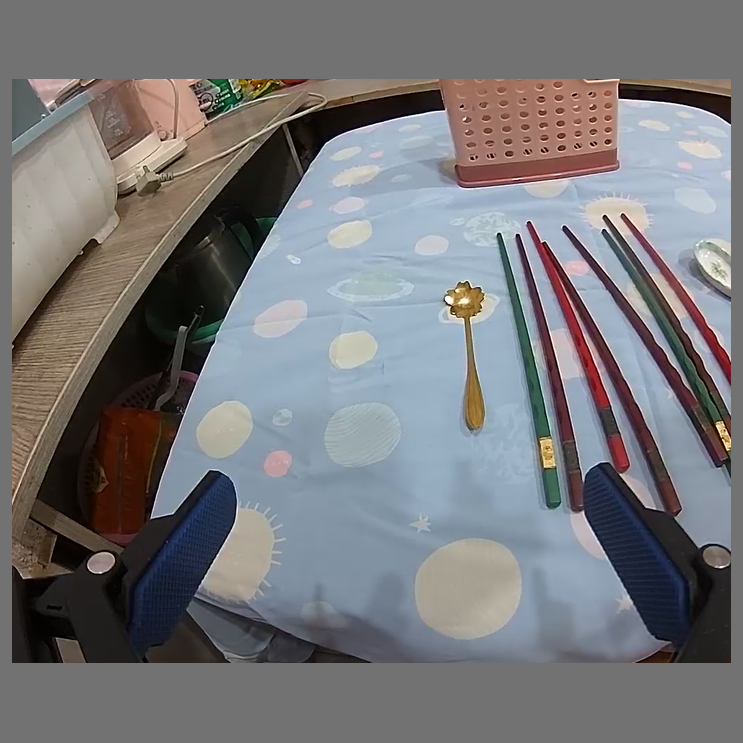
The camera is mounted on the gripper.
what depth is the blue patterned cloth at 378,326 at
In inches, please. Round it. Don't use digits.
Twelve inches.

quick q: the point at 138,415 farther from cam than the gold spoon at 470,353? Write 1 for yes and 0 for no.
1

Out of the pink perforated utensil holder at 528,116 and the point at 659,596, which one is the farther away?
The pink perforated utensil holder at 528,116.

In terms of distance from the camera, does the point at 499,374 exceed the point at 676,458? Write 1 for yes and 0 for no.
1

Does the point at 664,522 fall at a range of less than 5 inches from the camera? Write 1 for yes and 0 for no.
1

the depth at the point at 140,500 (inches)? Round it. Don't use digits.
Eighteen inches.

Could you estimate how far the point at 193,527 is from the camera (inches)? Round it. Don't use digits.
Four inches.

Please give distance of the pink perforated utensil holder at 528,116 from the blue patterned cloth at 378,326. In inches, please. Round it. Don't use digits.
Ten inches.

